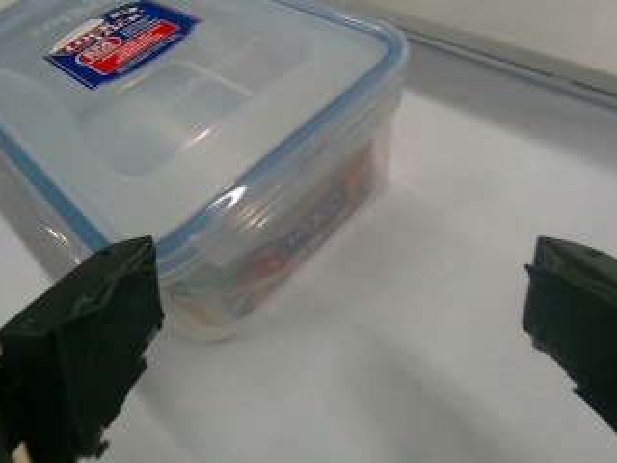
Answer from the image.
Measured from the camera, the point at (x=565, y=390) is 13.6 centimetres away.
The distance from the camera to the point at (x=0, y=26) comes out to 18.4 centimetres.
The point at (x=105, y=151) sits 13.0 centimetres from the camera.
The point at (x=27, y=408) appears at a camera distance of 6.0 centimetres.
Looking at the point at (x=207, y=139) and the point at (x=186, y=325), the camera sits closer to the point at (x=207, y=139).
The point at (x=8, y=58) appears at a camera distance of 16.9 centimetres.
